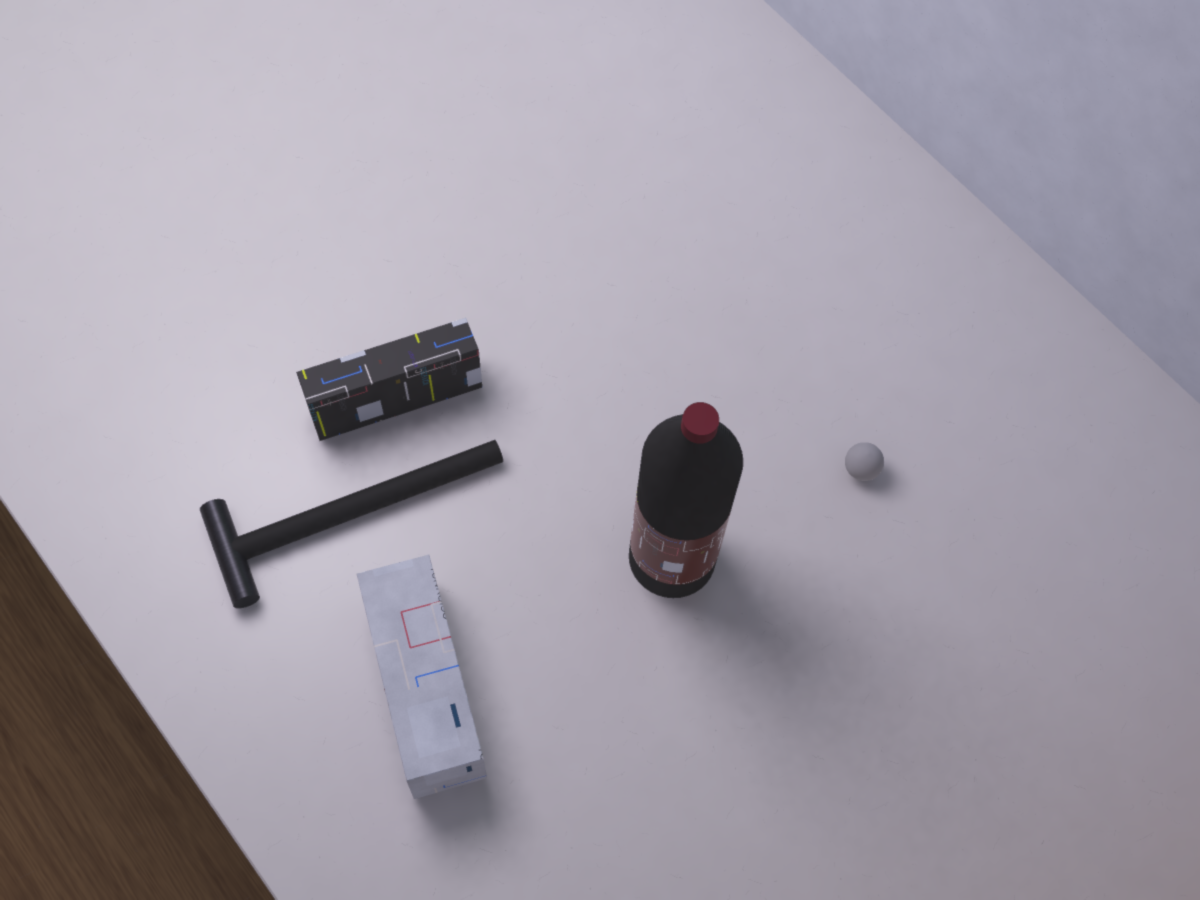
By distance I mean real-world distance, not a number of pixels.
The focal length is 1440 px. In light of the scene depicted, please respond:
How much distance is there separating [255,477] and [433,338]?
0.232m

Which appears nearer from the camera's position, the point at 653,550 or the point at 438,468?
the point at 653,550

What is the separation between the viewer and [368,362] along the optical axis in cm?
143.9

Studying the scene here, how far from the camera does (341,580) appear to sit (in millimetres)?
1429

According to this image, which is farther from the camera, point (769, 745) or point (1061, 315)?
point (1061, 315)

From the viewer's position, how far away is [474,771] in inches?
51.64

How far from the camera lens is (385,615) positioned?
4.379 feet

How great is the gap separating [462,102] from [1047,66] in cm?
65.5

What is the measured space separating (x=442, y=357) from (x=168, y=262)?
0.361 meters

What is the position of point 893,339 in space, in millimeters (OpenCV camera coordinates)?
(318, -120, 1566)

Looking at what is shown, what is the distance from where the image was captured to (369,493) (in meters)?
1.442

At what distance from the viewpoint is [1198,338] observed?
1.485 m

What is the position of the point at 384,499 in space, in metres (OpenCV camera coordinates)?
(-0.216, 0.050, 1.444)

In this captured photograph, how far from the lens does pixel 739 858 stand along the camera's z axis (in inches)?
52.19

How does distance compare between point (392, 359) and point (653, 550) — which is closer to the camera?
point (653, 550)

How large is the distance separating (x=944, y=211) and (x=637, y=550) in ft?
1.882

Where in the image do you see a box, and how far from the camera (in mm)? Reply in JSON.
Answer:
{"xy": [421, 677], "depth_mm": 1311}

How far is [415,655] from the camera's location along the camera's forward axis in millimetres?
1319

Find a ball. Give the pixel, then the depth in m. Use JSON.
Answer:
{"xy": [864, 461], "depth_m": 1.460}
